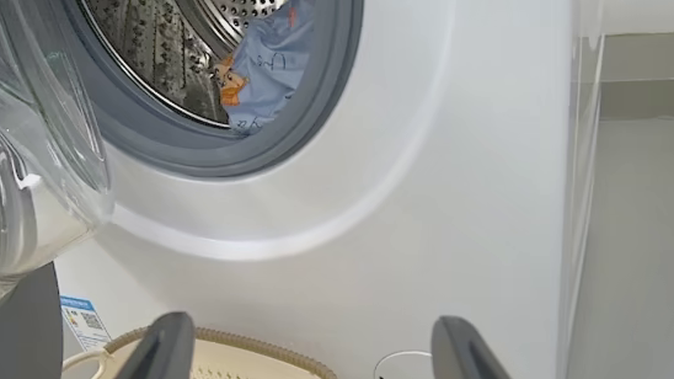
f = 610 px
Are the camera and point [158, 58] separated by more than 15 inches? yes
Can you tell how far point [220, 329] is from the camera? approx. 23.9 inches
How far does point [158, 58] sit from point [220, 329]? approx. 11.1 inches
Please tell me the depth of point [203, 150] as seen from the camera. approx. 20.4 inches
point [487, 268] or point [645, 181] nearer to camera point [487, 268]
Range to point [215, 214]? approx. 21.7 inches
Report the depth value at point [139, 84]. approx. 22.8 inches
